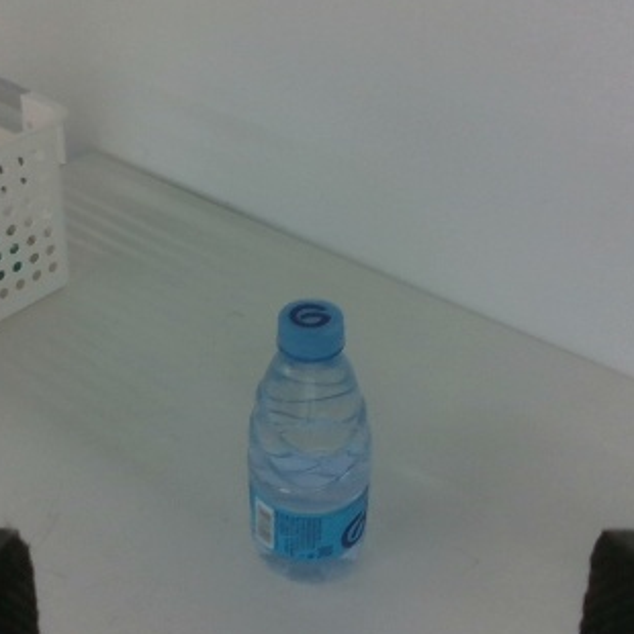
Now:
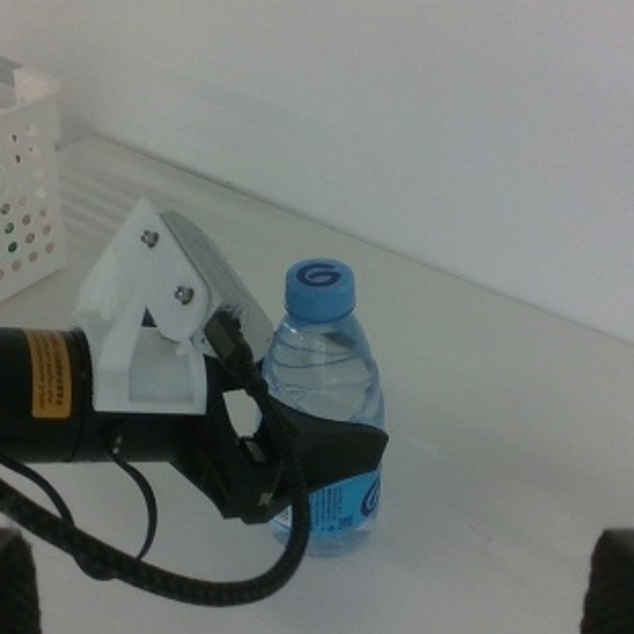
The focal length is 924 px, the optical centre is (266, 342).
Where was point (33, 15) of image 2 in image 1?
[39, 34]
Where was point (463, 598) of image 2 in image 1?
[448, 621]
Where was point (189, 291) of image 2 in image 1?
moved
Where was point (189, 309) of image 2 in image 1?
moved
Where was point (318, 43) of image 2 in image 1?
[318, 74]
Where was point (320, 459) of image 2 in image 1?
moved
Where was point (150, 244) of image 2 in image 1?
moved
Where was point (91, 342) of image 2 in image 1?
moved
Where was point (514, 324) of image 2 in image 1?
[503, 351]
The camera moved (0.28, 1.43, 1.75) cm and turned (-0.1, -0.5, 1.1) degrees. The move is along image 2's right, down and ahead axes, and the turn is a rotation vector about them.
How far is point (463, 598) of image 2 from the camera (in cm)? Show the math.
In image 1: (448, 621)
Lens distortion: small
Corrected for the turn = (448, 621) rotated by (0.1, 0.5, -1.1) degrees = (462, 616)
Disparity in y = 616 − 598 = 18 px
Pixels from centre = 616 − 342 = 274 px
Depth = (focal length × move down − pixels from centre × move ahead) / disparity = (924 × 1.43 − 274 × 1.75) / 18 = (1321.32 − 479.5) / 18 = 841.82 / 18 = 46.8 cm
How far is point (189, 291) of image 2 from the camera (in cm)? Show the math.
In image 1: it moved, so can't triangulate
Depth ≈ 35.1 cm
